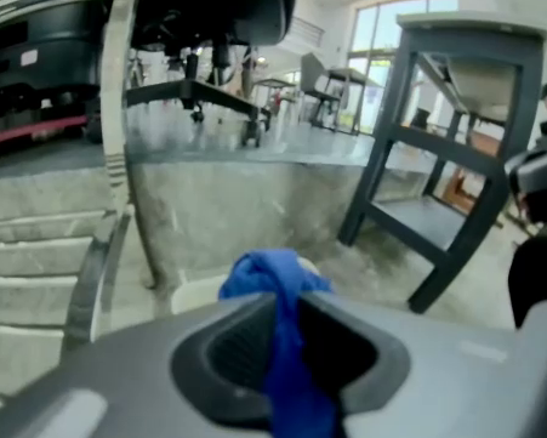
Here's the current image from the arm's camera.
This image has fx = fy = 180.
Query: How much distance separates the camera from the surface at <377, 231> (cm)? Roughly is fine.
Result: 74
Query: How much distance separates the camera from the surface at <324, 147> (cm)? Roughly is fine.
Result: 63
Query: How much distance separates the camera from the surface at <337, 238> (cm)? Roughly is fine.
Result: 66
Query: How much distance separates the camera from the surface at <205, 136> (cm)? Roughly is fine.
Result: 44
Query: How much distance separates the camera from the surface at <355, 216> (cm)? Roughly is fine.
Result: 58
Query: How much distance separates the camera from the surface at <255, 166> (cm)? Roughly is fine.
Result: 36
